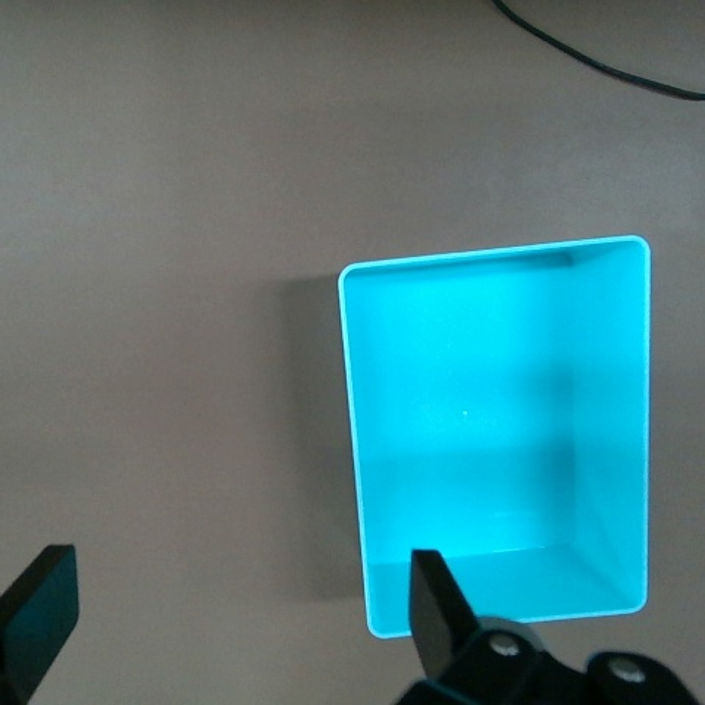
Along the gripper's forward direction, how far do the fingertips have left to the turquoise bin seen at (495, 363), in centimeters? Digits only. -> 37.5
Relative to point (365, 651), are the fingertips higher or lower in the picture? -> higher
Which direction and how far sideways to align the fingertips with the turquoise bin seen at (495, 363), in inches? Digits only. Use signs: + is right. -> 8.4
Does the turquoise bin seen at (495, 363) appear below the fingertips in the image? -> no
